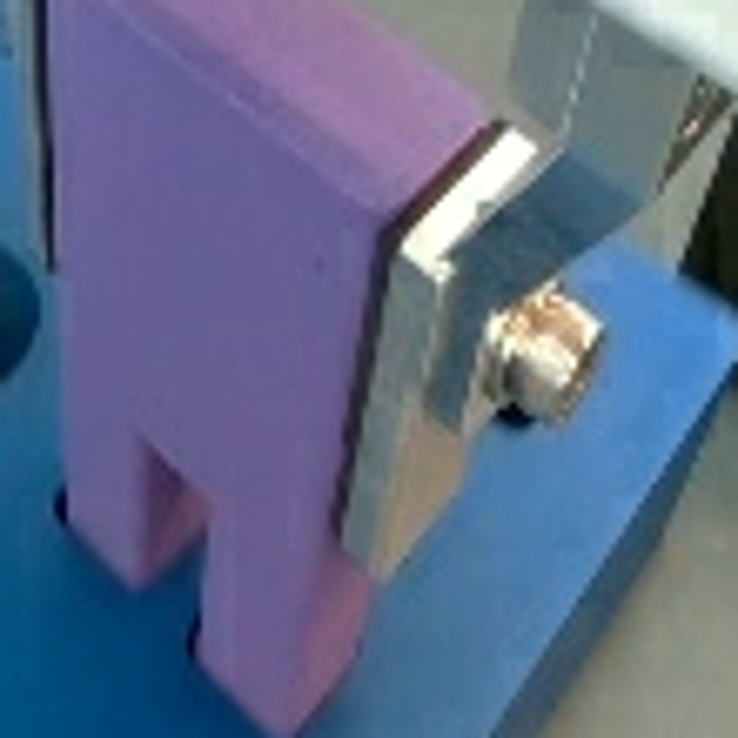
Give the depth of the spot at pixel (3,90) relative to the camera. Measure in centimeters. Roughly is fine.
About 25 centimetres.
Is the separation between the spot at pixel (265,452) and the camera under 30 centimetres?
Yes.
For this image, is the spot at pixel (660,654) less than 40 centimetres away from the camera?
Yes.
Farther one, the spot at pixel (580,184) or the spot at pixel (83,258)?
The spot at pixel (83,258).
